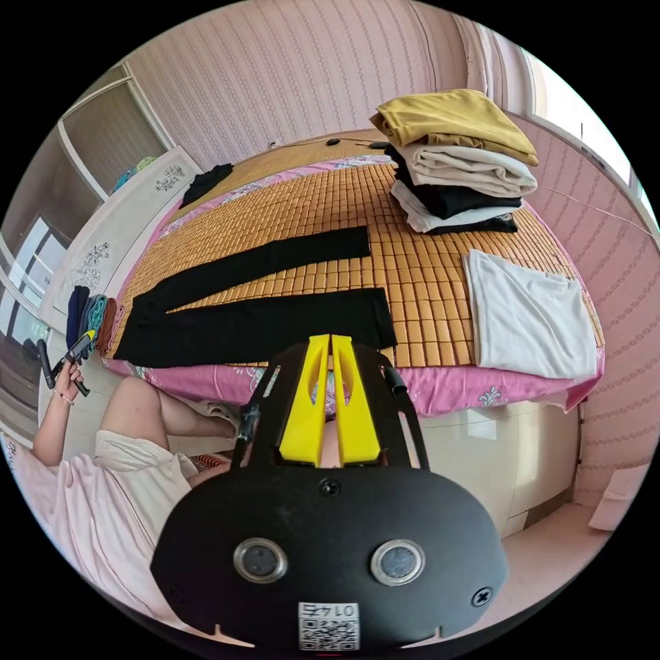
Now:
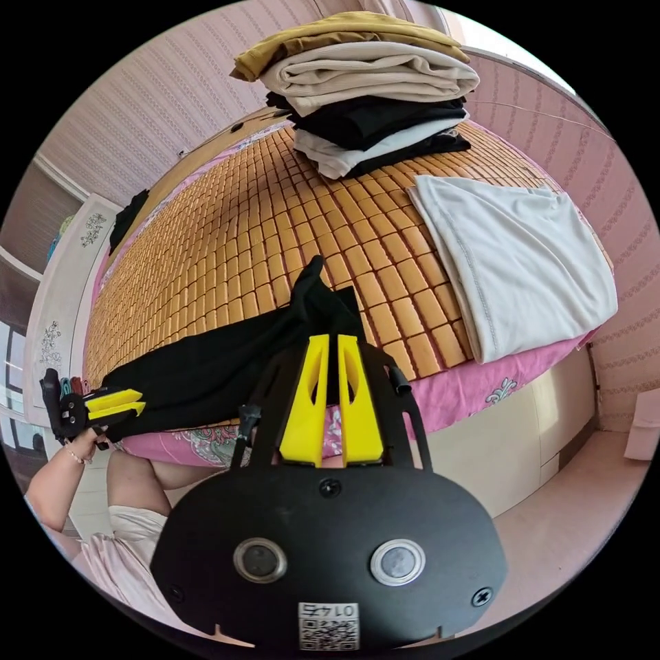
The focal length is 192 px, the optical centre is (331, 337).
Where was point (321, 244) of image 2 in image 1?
[400, 274]
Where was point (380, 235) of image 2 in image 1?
[438, 280]
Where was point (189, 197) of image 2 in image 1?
[287, 193]
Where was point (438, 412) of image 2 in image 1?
[447, 394]
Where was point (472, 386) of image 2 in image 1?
[472, 382]
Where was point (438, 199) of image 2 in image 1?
[479, 268]
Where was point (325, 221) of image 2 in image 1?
[405, 259]
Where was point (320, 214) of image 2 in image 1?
[403, 253]
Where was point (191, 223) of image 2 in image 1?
[291, 217]
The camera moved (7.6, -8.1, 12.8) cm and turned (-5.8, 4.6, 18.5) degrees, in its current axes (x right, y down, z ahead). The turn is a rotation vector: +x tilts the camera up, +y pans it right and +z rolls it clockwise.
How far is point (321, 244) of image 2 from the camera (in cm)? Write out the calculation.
Same point in image 1: (400, 274)
Lens distortion: too large to triangulate
Depth ≈ 25.2 cm
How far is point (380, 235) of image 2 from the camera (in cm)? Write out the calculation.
Same point in image 1: (438, 280)
Lens distortion: too large to triangulate
Depth ≈ 22.9 cm
